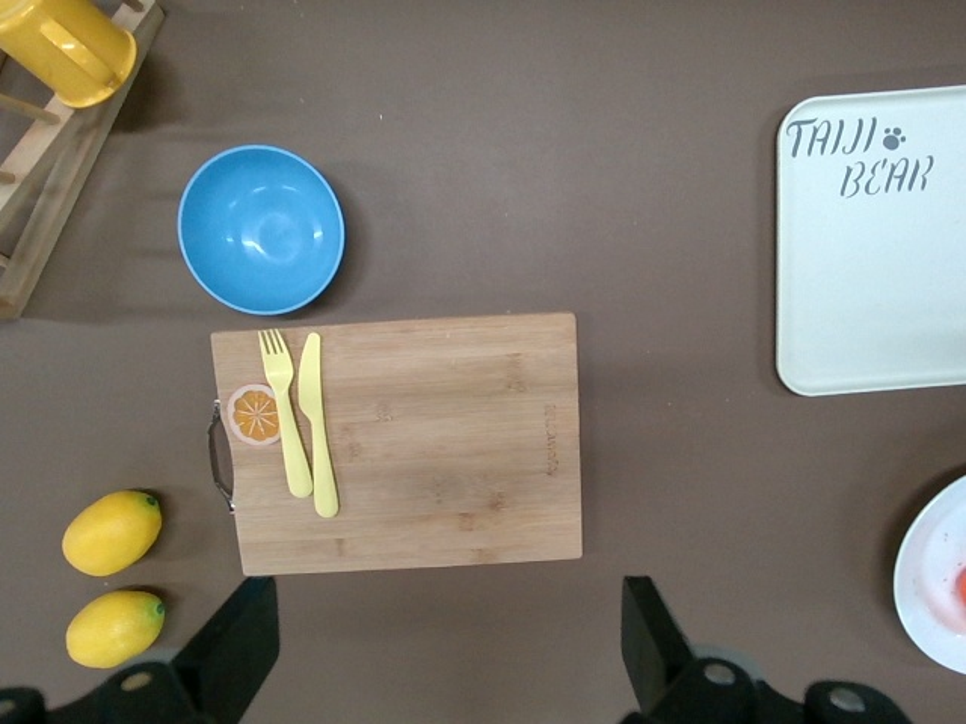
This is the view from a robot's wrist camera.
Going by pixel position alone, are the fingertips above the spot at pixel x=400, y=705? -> yep
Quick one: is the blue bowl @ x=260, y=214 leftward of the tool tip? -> yep
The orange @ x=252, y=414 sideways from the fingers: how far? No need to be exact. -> left: 205 millimetres
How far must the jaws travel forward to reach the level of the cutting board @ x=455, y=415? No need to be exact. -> 374 millimetres
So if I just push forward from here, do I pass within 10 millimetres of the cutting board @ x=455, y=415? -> nope
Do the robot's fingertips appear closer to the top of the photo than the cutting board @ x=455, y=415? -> nope
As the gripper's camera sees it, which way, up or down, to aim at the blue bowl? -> up
